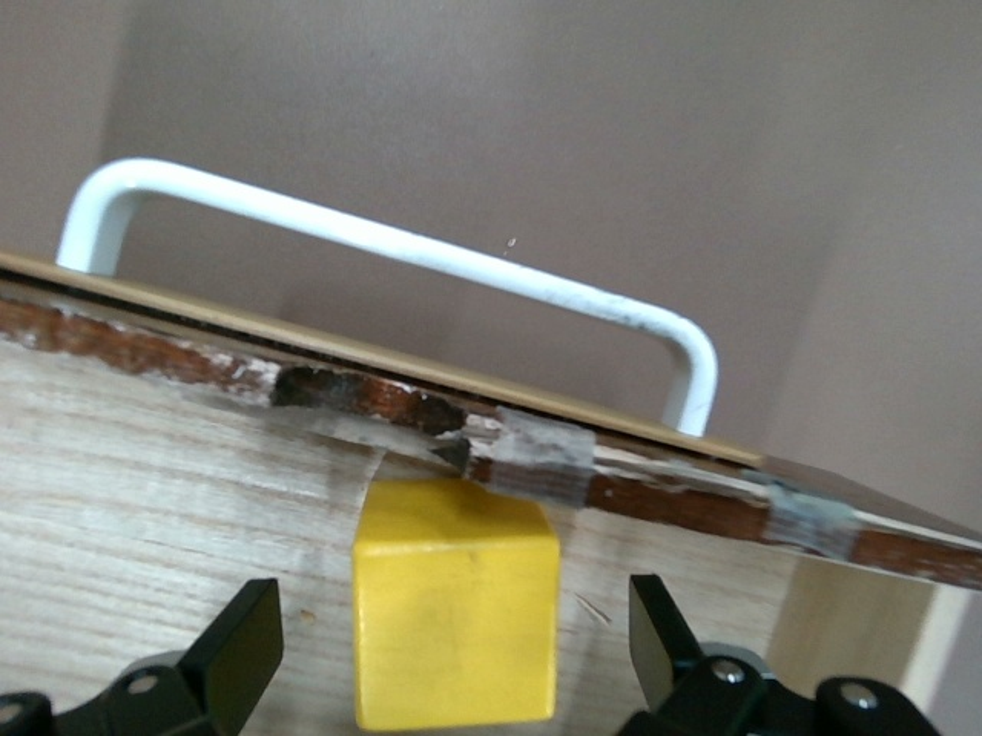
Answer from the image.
Trimming one side off the image so that the white handle near <111, 195> stays in, which side goes, the left or right?
Answer: right
If the white handle near <111, 195> and the yellow block near <454, 560> were packed into a tray keeping their left-to-right order from the photo, which end would the white handle near <111, 195> go in, left or right?
Answer: left
Scanning the photo bottom row first and moving up, which gets encountered earlier, the yellow block near <454, 560> or the white handle near <111, 195>?
Answer: the yellow block
